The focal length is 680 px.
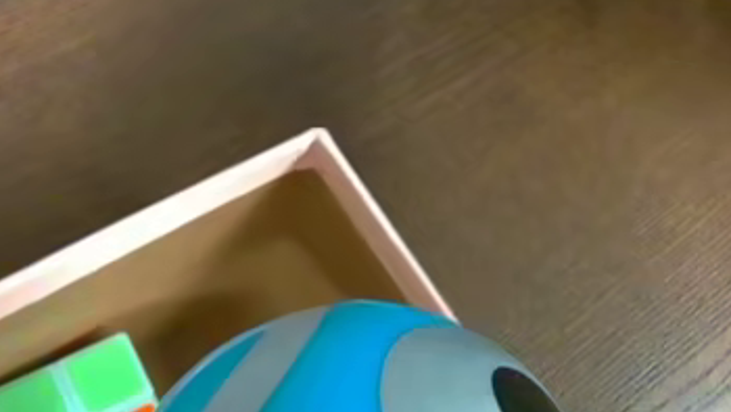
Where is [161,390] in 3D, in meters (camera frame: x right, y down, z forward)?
(-0.069, 0.062, 0.226)

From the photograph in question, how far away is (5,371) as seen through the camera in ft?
0.540

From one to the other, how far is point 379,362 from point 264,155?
3.86 inches

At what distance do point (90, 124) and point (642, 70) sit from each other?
252 millimetres

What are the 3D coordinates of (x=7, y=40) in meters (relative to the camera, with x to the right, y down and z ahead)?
(-0.140, -0.064, 0.267)

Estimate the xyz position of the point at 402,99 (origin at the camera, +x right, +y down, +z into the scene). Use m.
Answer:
(0.016, -0.046, 0.294)

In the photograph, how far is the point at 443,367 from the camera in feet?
0.225

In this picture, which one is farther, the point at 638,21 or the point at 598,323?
the point at 638,21

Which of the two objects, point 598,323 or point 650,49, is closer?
point 598,323

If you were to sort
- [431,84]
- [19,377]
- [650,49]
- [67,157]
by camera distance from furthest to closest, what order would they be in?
[650,49]
[431,84]
[67,157]
[19,377]

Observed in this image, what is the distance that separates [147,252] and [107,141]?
12.1cm

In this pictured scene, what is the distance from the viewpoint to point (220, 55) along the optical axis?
28.4cm

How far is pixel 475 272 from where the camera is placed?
26.8 cm

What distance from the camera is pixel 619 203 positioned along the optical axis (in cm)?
29.6

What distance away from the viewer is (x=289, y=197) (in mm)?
176

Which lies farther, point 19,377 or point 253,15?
point 253,15

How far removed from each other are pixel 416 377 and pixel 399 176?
215 mm

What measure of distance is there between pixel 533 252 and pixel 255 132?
0.123 m

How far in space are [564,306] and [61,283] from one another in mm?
195

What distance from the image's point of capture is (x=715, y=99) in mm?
333

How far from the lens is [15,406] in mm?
163

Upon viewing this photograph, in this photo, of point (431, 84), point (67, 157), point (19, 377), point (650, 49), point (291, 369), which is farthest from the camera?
point (650, 49)

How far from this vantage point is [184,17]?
28.8 cm
